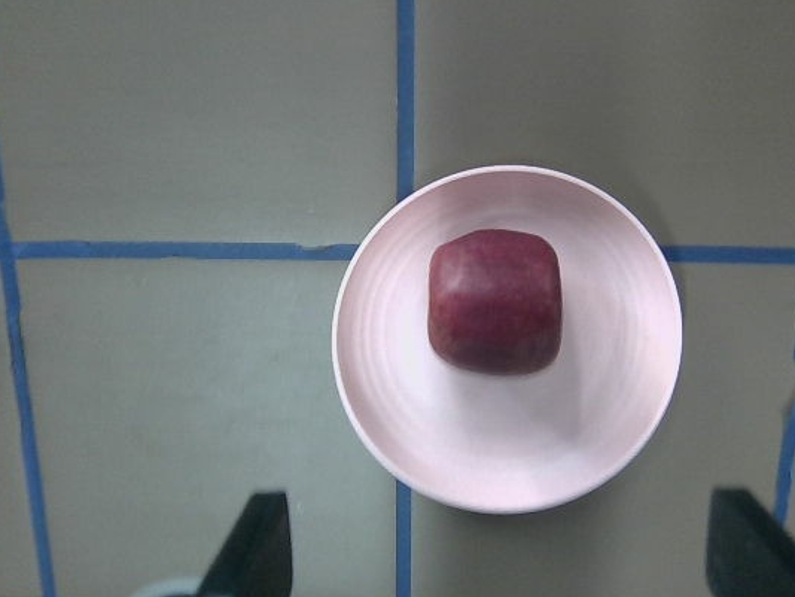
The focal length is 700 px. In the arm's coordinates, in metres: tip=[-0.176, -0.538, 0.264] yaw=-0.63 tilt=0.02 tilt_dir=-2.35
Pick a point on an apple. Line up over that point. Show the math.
Apple: pixel (496, 304)
Going straight down, the gripper lands at: (480, 331)
Gap right in the picture ≈ 0.009 m
Gap up in the picture ≈ 0.014 m
Picture right, in the arm's axes = (cos(yaw), sin(yaw)) = (cos(-0.63), sin(-0.63)) = (0.808, -0.589)
Picture up, in the arm's axes = (-sin(yaw), cos(yaw)) = (0.589, 0.808)
Move = gap right · picture right + gap up · picture up = 0.009 · (0.808, -0.589) + 0.014 · (0.589, 0.808) = (0.016, 0.006) m
Target = tip + move = (-0.176, -0.538) + (0.016, 0.006) = (-0.160, -0.532) m
Length of the move = √(0.016² + 0.006²) = 0.017 m
Lined up to begin with (within 0.02 m)? 0.017 < 0.02, so yes
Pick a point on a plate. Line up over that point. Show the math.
Plate: pixel (483, 442)
Going straight down, the gripper lands at: (480, 331)
Gap right in the picture ≈ 0.003 m
Gap up in the picture ≈ -0.088 m
Picture right, in the arm's axes = (cos(yaw), sin(yaw)) = (cos(-0.63), sin(-0.63)) = (0.808, -0.589)
Picture up, in the arm's axes = (-sin(yaw), cos(yaw)) = (0.589, 0.808)
Move = gap right · picture right + gap up · picture up = 0.003 · (0.808, -0.589) + (-0.088) · (0.589, 0.808) = (-0.049, -0.073) m
Target = tip + move = (-0.176, -0.538) + (-0.049, -0.073) = (-0.225, -0.611) m
Length of the move = √((-0.049)² + (-0.073)²) = 0.088 m
Lined up to begin with (within 0.02 m)? 0.088 ≥ 0.02, so no
